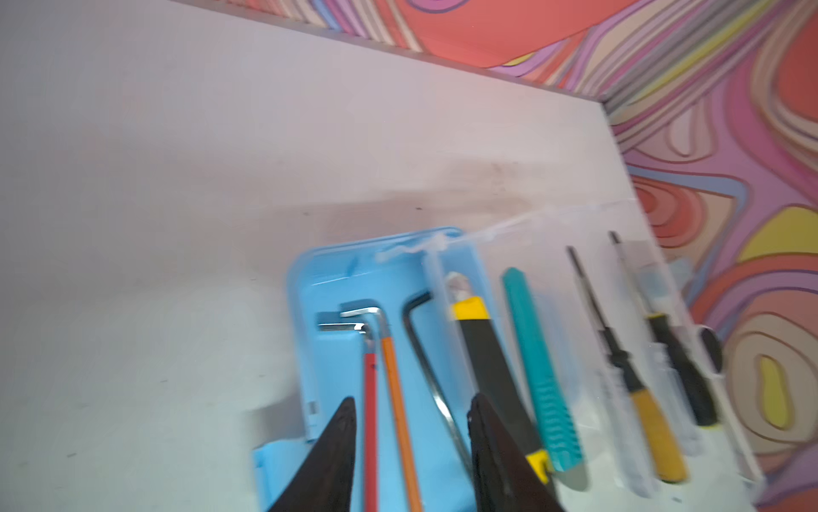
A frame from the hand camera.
Question: To get the blue handle out of the picture by the longest sideways route, do I slide it right or left?
Answer: left

Question: A puck slides from the blue handle horizontally toward the left border of the image. Will it go over the image's central vertical line?
Answer: yes

